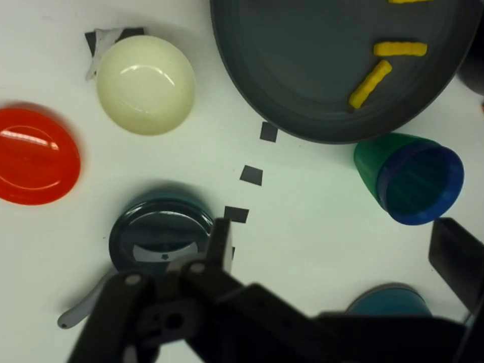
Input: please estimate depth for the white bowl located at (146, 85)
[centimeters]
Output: 34.0cm
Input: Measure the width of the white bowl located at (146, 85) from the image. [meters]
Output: 0.083m
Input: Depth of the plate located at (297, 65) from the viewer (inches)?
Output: 14.3in
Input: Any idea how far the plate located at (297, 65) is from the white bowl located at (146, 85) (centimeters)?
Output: 14.5cm
